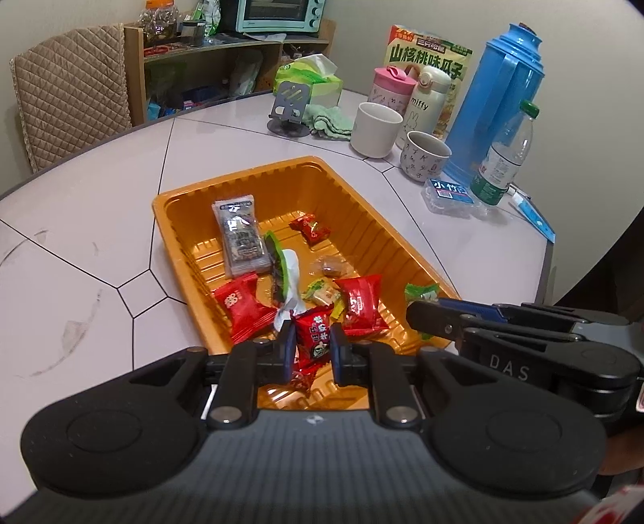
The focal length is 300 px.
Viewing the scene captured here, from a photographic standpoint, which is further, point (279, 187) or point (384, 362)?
point (279, 187)

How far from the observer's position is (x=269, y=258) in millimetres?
310

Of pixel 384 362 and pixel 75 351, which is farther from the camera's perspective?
pixel 75 351

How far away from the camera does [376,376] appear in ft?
0.259

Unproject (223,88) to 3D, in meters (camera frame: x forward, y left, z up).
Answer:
(1.231, 0.434, 0.796)

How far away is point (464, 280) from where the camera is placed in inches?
14.83

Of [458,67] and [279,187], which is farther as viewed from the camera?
[458,67]

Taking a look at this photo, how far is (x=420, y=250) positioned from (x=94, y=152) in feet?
1.890

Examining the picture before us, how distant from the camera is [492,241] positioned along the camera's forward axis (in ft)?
1.472

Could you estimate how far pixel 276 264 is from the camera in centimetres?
29.9

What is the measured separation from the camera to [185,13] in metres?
0.892

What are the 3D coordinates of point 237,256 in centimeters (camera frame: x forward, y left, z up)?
(29.7, 7.8, -0.2)

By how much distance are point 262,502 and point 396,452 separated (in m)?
0.027

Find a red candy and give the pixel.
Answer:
(316, 334)

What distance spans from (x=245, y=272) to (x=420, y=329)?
0.605 feet

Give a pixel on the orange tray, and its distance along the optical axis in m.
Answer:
(402, 241), 0.301 m

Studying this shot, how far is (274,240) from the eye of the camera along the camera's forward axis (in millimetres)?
306

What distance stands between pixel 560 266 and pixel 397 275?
112.6 cm

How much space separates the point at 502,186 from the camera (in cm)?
42.0
